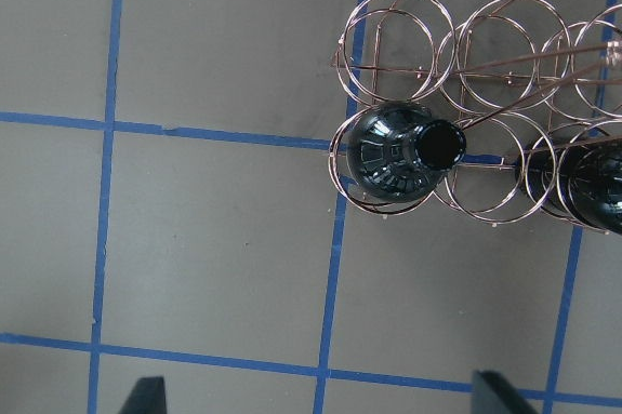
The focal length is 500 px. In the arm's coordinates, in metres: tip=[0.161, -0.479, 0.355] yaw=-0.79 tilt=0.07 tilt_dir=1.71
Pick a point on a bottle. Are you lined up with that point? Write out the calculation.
Bottle: at (428, 150)
Going straight down, the gripper lands at: (310, 238)
Error right in the picture ≈ 0.058 m
Error up in the picture ≈ 0.078 m
Picture right, in the arm's axes = (cos(yaw), sin(yaw)) = (cos(-0.79), sin(-0.79)) = (0.704, -0.710)
Picture up, in the arm's axes = (-sin(yaw), cos(yaw)) = (0.710, 0.704)
Move = error right * picture right + error up * picture up = 0.058 * (0.704, -0.710) + 0.078 * (0.710, 0.704) = (0.096, 0.014) m
Target = tip + move = (0.161, -0.479) + (0.096, 0.014) = (0.257, -0.465) m
Distance to move = sqrt(0.096^2 + 0.014^2) = 0.097 m
Lined up (within 0.02 m)? 0.097 >= 0.02, so no
